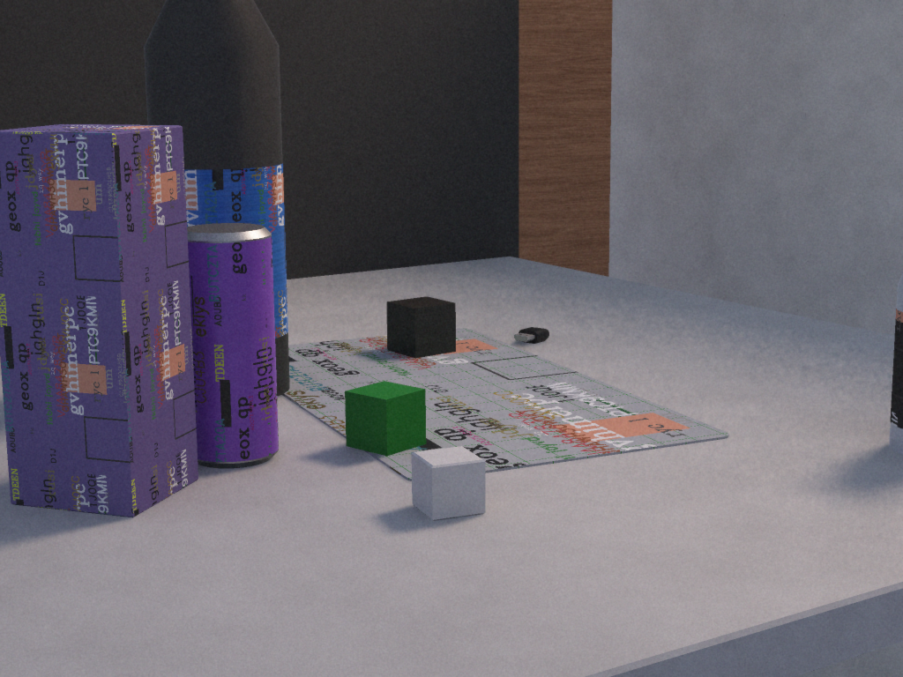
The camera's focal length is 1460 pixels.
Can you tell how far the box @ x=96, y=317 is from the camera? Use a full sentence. Seen from the camera, the box @ x=96, y=317 lies at a depth of 72.4 centimetres.
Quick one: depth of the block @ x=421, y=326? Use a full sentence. From the viewpoint of this photo, the block @ x=421, y=326 is 109.9 centimetres away.
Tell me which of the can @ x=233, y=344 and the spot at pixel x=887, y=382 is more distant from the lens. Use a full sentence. Between the can @ x=233, y=344 and the spot at pixel x=887, y=382, the greater distance from the camera belongs to the spot at pixel x=887, y=382.
